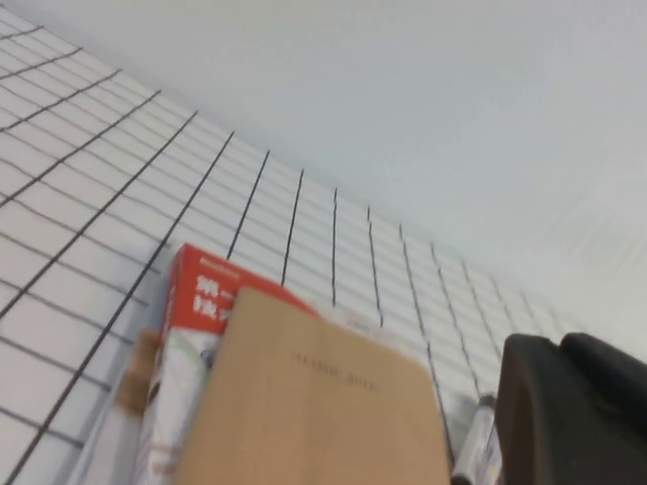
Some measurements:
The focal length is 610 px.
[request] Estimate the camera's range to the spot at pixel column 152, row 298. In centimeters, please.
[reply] Its depth is about 38.7cm.
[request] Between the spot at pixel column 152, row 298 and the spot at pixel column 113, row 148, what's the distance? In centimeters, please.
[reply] It comes to 21.0cm.
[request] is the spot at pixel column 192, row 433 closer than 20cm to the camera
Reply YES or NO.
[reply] NO
